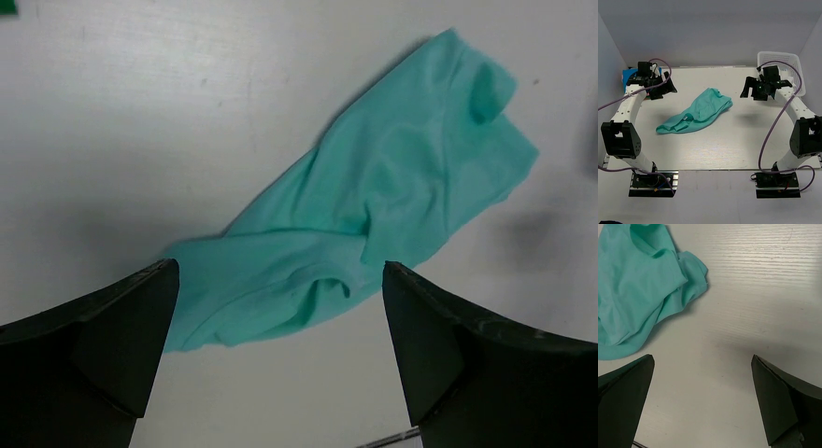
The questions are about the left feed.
<question>What distance is the shirt near (374, 224) from the robot's fingertips?</question>
<answer>0.206 m</answer>
